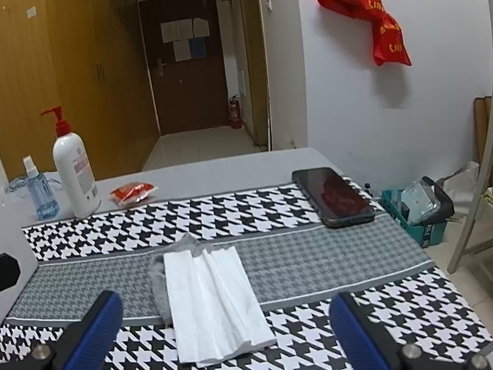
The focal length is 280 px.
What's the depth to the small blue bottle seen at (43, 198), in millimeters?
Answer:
Approx. 449 mm
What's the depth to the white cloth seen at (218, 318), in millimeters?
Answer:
Approx. 225 mm
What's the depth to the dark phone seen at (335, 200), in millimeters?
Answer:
Approx. 369 mm
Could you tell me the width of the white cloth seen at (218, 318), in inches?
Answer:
Approx. 3.0 in
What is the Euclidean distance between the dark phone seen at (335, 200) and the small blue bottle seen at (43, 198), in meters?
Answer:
Approx. 0.514 m
